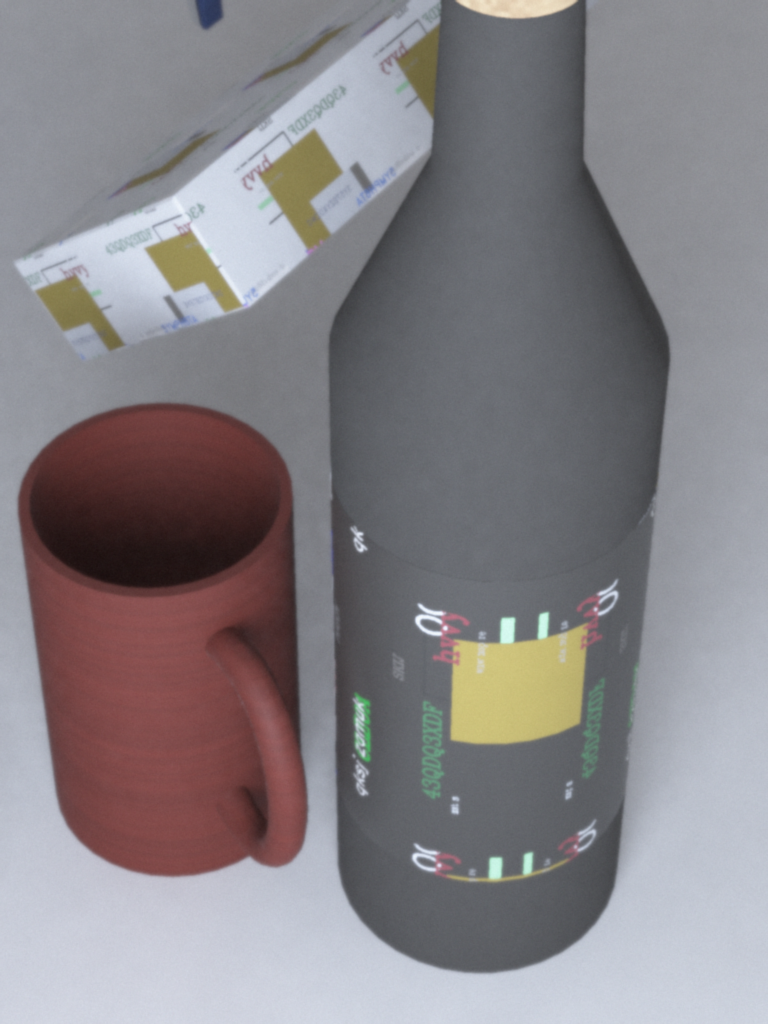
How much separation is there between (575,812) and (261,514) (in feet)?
0.374

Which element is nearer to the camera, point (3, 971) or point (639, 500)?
point (639, 500)

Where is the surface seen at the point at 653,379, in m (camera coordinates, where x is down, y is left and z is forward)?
(-0.029, -0.058, 0.584)

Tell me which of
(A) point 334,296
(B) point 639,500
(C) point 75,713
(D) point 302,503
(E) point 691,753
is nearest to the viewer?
(B) point 639,500

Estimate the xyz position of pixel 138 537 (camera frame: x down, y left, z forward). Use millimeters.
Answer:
(7, 66, 723)

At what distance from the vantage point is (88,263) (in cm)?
75.3

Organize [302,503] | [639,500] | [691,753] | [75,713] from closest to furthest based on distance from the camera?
[639,500] < [75,713] < [691,753] < [302,503]

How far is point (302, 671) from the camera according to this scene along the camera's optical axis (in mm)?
777

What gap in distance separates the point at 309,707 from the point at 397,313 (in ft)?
0.728

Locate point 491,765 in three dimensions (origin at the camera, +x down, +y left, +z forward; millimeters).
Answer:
(61, -26, 642)

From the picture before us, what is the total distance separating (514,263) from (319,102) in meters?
0.201

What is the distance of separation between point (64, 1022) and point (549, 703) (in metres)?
0.162

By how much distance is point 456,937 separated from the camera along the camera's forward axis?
0.693 meters

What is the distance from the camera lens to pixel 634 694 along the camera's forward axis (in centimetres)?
66.5

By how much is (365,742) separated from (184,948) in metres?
0.091

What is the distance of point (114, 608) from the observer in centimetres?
65.0

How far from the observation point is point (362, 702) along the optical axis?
0.649 m

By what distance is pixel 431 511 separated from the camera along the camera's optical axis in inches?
23.04

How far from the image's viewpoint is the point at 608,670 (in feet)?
2.085

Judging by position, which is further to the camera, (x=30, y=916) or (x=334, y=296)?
(x=334, y=296)

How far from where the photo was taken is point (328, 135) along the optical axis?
29.14 inches

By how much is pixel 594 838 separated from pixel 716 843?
0.064m
